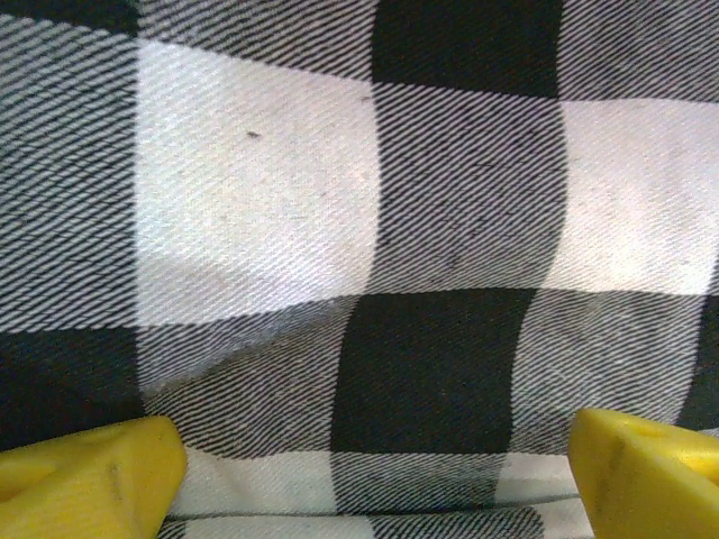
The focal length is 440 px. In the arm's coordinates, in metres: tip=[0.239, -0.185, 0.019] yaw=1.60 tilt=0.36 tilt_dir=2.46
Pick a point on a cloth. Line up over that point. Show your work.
Cloth: at (371, 473)
Going straight down, the gripper lands at: (367, 433)
Offset right in the image ≈ 0.001 m
Offset up in the image ≈ -0.010 m
Image right, in the arm's axes = (cos(yaw), sin(yaw)) = (cos(1.60), sin(1.60)) = (-0.029, 1.000)
Image up, in the arm's axes = (-sin(yaw), cos(yaw)) = (-1.000, -0.029)
Move = offset right * image right + offset up * image up = 0.001 * (-0.029, 1.000) + (-0.010) * (-1.000, -0.029) = (0.010, 0.001) m
New position = tip + move = (0.239, -0.185) + (0.010, 0.001) = (0.249, -0.184) m
Distance to move = sqrt(0.010^2 + 0.001^2) = 0.010 m
Already lined up (within 0.02 m)? 0.010 < 0.02, so yes
